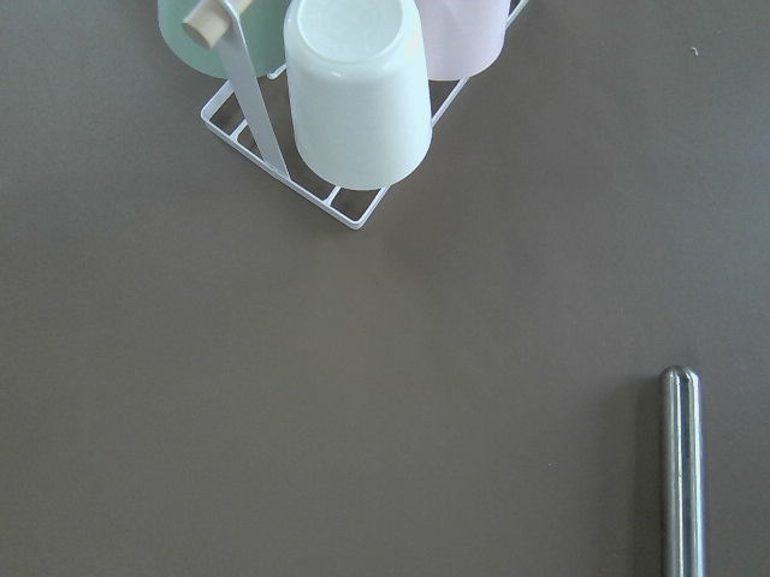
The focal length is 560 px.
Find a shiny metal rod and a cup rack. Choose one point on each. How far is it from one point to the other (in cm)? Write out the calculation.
Shiny metal rod: pixel (682, 438), depth ≈ 35.1 cm
Cup rack: pixel (262, 150), depth ≈ 35.0 cm
Difference across the image ≈ 31.9 cm
Depth difference = 35.1 - 35.0 = 0.1 cm
Distance = sqrt(difference across the image^2 + depth difference^2) = sqrt(31.9^2 + 0.1^2) = 31.9 cm
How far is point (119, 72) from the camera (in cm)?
39.5
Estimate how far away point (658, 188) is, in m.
0.396
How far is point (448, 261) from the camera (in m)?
0.381
